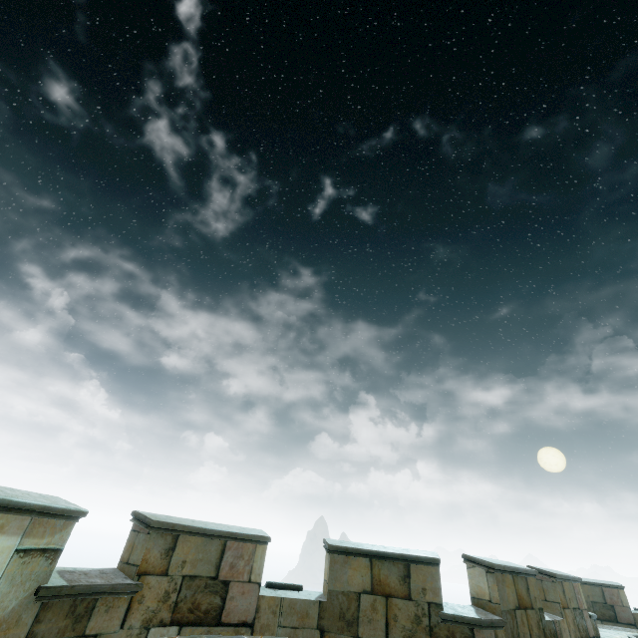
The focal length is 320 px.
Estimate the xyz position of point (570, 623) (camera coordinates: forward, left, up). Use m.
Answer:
(8.02, -6.32, -7.65)

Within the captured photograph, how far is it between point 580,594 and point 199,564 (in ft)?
35.8

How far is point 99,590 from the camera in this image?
171 inches

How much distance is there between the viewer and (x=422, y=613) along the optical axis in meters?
5.93

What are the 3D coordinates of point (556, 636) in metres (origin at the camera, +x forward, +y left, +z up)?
(7.25, -5.41, -7.22)

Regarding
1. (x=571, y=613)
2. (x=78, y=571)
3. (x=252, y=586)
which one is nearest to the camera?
(x=78, y=571)

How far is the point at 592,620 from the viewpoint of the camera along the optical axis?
9.14 metres

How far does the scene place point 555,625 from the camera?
7.42m

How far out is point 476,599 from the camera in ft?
21.0

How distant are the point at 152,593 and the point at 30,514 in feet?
8.07

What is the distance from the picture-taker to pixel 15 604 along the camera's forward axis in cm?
352

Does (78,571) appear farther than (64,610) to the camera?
Yes

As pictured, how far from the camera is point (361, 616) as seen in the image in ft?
19.7

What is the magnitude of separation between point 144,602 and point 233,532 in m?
1.60

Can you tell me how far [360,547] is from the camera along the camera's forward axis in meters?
6.62

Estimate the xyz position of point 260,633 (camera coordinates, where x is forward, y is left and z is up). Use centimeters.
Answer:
(562, 103, -554)

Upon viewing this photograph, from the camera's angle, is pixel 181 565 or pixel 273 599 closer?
pixel 181 565

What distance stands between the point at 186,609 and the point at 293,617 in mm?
1962

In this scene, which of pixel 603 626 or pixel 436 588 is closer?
pixel 436 588

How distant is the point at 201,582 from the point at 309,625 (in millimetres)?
2183

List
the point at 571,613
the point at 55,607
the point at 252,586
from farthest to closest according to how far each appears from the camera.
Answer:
the point at 571,613 → the point at 252,586 → the point at 55,607

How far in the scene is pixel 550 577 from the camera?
8.38 meters

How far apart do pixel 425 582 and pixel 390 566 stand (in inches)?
26.7
